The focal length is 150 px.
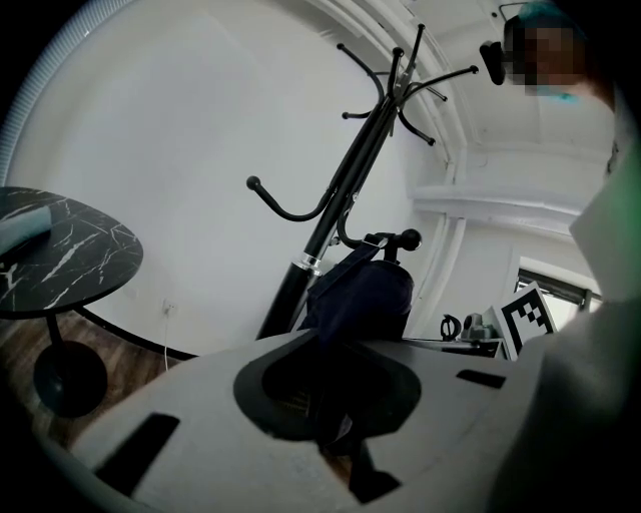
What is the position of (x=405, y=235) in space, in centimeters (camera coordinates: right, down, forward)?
(8.3, -1.9, 13.7)

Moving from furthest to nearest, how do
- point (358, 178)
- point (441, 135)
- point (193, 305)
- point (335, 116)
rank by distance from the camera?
point (441, 135), point (335, 116), point (193, 305), point (358, 178)

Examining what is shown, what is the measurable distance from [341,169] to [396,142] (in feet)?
4.65

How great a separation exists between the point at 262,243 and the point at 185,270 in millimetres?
439

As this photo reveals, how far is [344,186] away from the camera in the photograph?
0.727 ft

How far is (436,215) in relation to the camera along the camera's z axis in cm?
135.2

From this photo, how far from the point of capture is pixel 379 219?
1.23 meters

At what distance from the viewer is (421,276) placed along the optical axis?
4.118ft

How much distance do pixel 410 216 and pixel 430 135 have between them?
996mm

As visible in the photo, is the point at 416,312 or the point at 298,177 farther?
the point at 416,312

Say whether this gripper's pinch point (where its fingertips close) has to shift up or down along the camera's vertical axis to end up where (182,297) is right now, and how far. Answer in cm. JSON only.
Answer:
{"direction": "down", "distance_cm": 17.2}

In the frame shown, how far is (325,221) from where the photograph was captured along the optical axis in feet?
0.74

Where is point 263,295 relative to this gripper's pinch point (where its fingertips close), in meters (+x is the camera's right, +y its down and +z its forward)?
(-0.354, 0.186, 0.755)

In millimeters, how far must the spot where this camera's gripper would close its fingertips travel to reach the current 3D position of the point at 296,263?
131

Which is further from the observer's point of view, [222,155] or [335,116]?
[335,116]

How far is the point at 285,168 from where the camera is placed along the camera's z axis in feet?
2.50

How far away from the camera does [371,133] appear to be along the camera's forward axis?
8.81 inches

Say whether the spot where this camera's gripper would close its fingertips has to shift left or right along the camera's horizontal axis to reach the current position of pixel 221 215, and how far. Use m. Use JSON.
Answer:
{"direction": "left", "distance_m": 0.507}

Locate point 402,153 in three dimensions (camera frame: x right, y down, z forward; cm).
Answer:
(77.1, -97.3, 118.2)

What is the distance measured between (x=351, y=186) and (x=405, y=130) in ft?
5.43

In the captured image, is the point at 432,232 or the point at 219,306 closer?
the point at 219,306

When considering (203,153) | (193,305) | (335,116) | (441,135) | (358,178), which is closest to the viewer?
(358,178)

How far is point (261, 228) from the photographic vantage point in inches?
30.72

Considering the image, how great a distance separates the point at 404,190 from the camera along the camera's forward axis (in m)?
1.31

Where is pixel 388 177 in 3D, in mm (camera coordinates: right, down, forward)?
(578, -675, 1164)

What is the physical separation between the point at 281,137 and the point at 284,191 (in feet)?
1.04

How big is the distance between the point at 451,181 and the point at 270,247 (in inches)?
74.56
